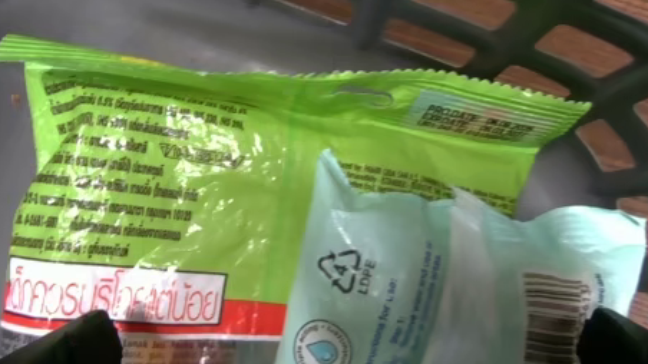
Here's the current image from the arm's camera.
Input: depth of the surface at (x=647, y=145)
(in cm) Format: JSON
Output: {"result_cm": 10.4}
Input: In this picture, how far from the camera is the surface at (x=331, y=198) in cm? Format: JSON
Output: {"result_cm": 9.7}
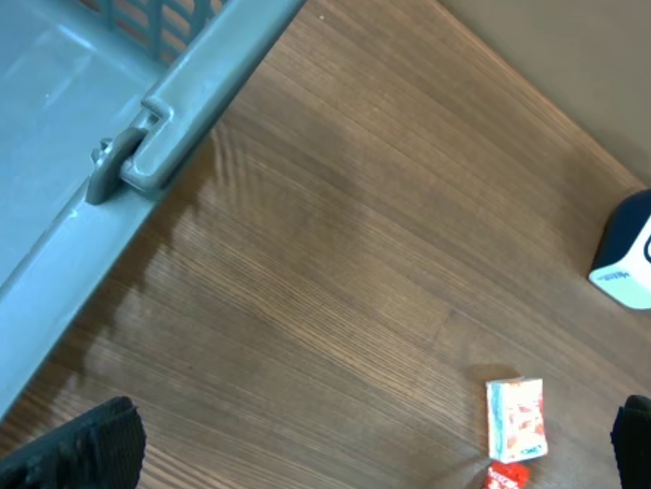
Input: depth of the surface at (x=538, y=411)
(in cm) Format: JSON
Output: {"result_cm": 42.5}
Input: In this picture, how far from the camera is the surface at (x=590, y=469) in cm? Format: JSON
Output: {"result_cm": 46.3}
